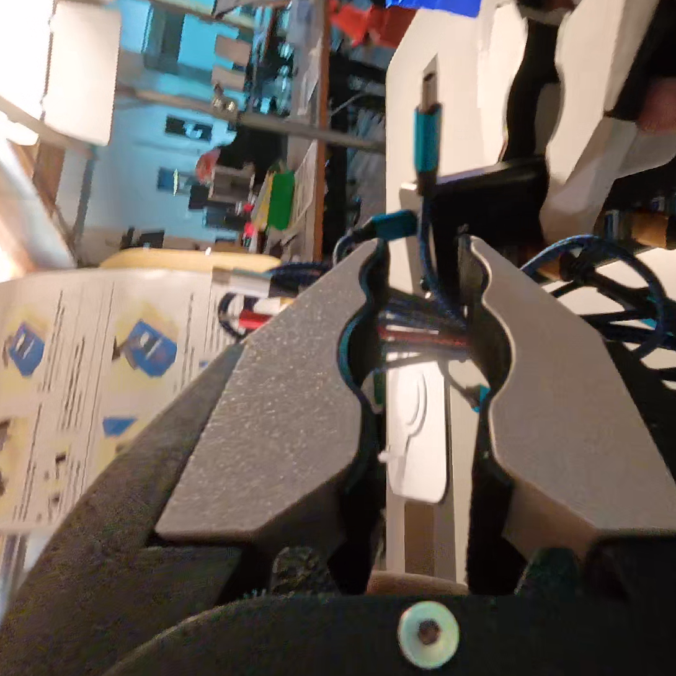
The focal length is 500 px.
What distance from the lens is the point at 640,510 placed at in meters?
0.062

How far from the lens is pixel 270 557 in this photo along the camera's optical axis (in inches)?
2.70

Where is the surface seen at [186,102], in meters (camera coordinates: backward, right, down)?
(-0.762, -0.209, -0.353)

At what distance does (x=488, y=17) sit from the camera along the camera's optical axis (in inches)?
7.54

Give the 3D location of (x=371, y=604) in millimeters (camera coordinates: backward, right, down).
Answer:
(-56, 5, 28)

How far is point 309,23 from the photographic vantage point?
2343 millimetres

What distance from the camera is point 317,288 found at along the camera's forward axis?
0.113 meters

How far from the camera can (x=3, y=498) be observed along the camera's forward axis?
631 mm

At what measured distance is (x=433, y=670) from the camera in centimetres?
5.1

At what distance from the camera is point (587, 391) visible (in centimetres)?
7.9

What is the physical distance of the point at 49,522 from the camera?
1.985 feet
